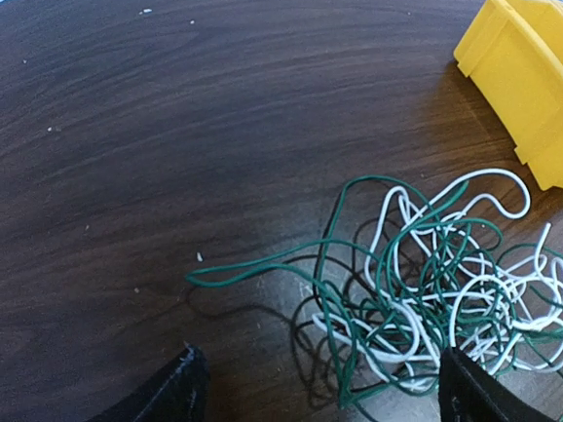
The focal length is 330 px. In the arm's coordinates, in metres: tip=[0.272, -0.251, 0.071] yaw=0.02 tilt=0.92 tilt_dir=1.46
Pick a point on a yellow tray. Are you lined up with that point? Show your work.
Yellow tray: pixel (544, 58)
Going straight down, the gripper lands at: (302, 364)
Offset right in the picture ≈ 0.146 m
Offset up in the picture ≈ 0.166 m
Picture right, in the arm's axes = (cos(yaw), sin(yaw)) = (cos(0.02), sin(0.02)) = (1.000, 0.020)
Picture up, in the arm's axes = (-sin(yaw), cos(yaw)) = (-0.020, 1.000)
Move = offset right × picture right + offset up × picture up = 0.146 × (1.000, 0.020) + 0.166 × (-0.020, 1.000) = (0.143, 0.169) m
Goal = tip + move = (0.272, -0.251) + (0.143, 0.169) = (0.415, -0.082) m
Distance to move = √(0.143² + 0.169²) = 0.221 m
Lined up (within 0.02 m)? 0.221 ≥ 0.02, so no
